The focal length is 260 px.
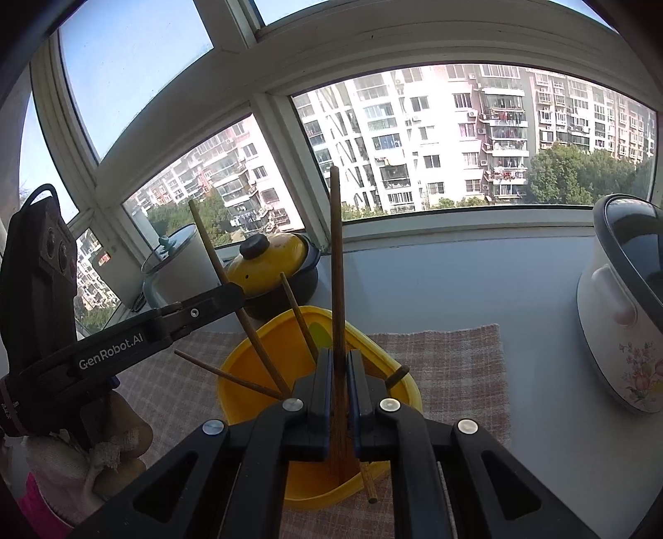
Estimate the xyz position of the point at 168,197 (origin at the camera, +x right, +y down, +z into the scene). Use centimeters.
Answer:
(-45.7, -25.3, 56.4)

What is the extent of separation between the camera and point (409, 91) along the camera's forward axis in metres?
0.30

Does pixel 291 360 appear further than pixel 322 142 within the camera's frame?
No

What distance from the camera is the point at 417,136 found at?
1.181ft

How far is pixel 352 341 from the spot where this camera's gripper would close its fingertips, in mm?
57

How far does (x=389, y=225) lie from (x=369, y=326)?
22.5 cm

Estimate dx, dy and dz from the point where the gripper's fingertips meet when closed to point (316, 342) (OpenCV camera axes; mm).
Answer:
(-15, 8, 78)

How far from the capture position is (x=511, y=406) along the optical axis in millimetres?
203

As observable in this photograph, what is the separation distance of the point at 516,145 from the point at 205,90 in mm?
545

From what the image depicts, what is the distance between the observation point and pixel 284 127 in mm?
358

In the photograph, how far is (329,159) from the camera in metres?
0.43

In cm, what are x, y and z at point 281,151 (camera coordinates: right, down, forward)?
(-9.0, -23.4, 38.6)

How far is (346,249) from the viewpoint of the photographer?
0.50m

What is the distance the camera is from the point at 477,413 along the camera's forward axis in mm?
213

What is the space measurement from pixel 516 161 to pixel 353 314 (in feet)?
1.33

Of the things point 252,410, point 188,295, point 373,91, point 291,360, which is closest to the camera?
point 252,410

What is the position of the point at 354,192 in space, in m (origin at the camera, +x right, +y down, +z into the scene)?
(0.040, -0.186, 0.468)

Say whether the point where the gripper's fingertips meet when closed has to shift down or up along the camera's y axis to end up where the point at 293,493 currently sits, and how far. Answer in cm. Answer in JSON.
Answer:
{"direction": "down", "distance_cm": 9.2}

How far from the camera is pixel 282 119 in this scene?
1.137 feet

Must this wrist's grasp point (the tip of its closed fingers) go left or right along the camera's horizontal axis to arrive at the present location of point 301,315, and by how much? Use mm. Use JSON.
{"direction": "left", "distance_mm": 28}

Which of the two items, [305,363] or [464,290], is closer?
[305,363]

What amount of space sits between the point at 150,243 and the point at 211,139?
0.52 metres

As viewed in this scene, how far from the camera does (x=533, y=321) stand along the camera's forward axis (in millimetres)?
259

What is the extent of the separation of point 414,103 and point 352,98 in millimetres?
102

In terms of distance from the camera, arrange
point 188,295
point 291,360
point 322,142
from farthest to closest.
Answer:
1. point 188,295
2. point 322,142
3. point 291,360

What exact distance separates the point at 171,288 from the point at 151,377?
19.7 cm

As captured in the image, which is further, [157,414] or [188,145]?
[188,145]
